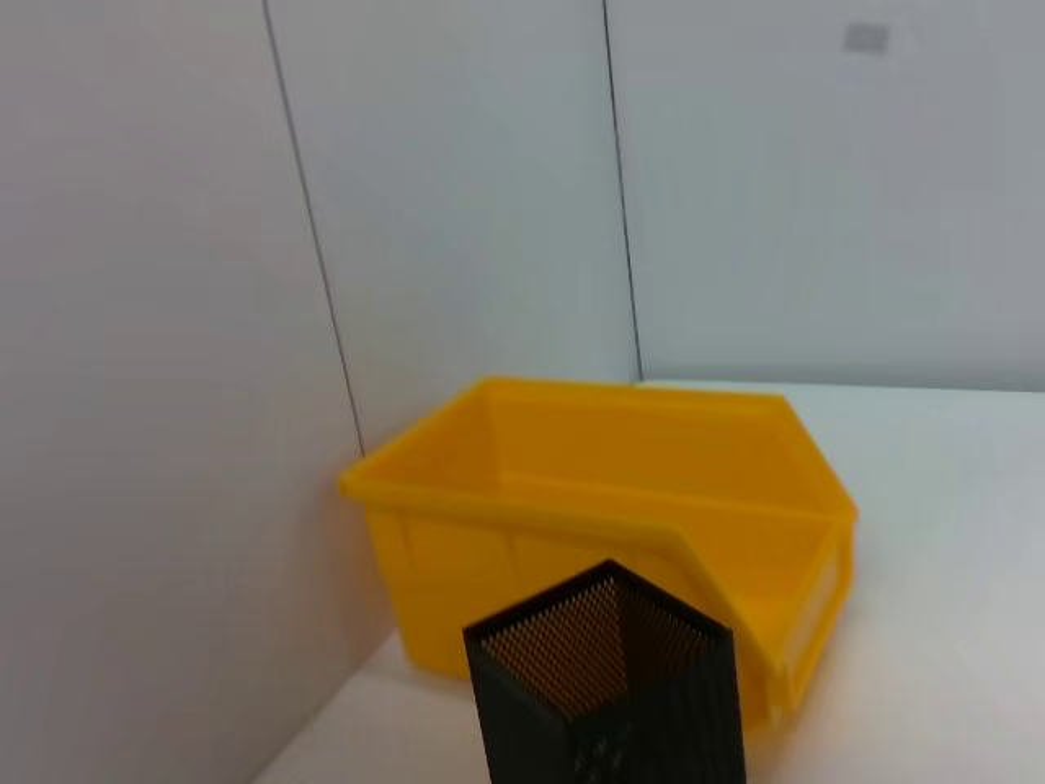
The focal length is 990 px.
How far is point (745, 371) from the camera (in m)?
0.865
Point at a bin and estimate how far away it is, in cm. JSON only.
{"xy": [528, 482], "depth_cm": 58.9}
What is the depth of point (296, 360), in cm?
48.8
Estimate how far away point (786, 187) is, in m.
0.793
